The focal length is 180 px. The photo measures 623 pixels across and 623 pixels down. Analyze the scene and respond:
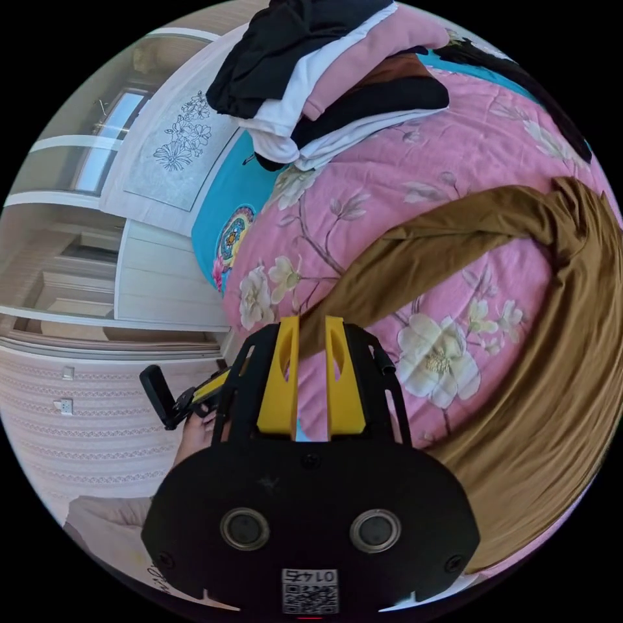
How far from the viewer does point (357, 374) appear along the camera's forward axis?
7.8cm

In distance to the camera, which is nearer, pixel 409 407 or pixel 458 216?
pixel 458 216

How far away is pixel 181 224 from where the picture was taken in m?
0.613

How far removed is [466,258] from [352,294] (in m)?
0.120

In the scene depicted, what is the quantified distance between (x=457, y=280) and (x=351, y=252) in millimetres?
122

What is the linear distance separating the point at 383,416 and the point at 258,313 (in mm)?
276

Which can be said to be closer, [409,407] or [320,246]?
[409,407]

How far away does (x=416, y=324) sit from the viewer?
0.161 meters

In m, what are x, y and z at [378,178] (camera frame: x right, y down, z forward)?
(0.086, -0.183, 0.192)

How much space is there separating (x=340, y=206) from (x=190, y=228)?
0.758 metres

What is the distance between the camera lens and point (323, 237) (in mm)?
232

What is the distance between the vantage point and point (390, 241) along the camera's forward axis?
0.168 metres

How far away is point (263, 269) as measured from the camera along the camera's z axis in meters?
0.296

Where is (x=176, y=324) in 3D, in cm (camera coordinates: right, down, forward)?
(-92.7, 4.2, 104.7)

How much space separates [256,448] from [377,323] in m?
0.168

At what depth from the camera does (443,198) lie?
14.2cm

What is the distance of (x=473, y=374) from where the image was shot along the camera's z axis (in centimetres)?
12.6

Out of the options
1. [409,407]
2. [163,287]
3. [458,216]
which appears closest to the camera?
[458,216]

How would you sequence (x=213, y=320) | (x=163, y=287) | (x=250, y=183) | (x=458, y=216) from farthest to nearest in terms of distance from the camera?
1. (x=213, y=320)
2. (x=163, y=287)
3. (x=250, y=183)
4. (x=458, y=216)

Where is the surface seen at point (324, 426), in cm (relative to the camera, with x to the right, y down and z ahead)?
(1.5, 14.7, 22.5)

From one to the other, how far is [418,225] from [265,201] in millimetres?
347

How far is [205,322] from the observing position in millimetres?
1210

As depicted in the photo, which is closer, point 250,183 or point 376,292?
point 376,292
